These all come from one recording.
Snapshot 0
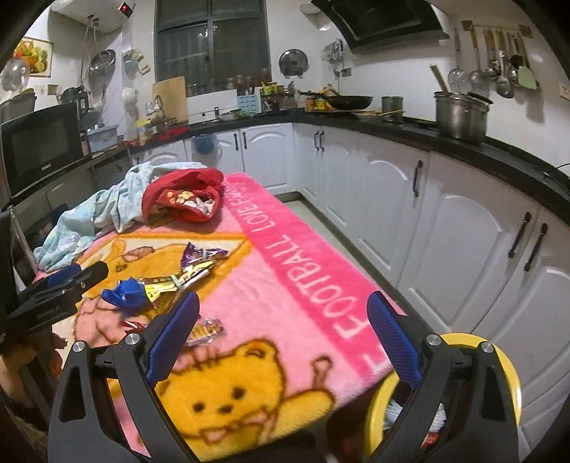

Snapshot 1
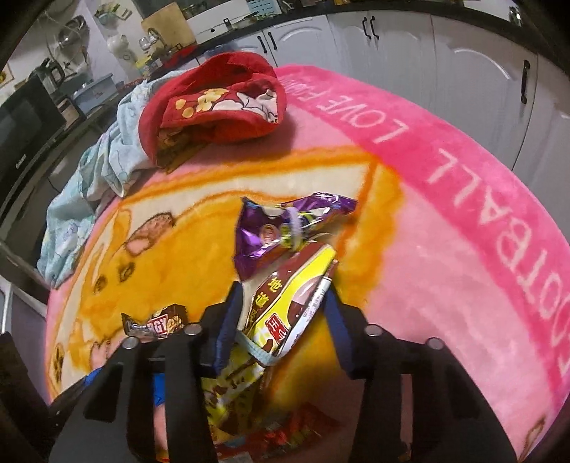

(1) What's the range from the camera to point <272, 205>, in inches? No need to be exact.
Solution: Roughly 7 in
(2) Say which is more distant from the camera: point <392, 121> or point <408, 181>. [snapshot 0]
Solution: Point <392, 121>
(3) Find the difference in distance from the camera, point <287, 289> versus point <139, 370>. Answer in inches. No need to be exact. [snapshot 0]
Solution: Roughly 10 in
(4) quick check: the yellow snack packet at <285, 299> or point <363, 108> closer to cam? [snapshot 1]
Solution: The yellow snack packet at <285, 299>
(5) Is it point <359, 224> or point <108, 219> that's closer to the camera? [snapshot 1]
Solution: Point <359, 224>
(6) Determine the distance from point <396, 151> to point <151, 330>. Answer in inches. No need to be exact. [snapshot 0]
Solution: Roughly 33 in
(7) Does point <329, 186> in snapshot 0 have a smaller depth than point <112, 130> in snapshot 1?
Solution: No
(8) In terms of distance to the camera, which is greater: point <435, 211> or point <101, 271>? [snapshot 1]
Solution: Point <101, 271>
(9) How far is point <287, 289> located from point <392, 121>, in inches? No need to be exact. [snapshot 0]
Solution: Roughly 41 in
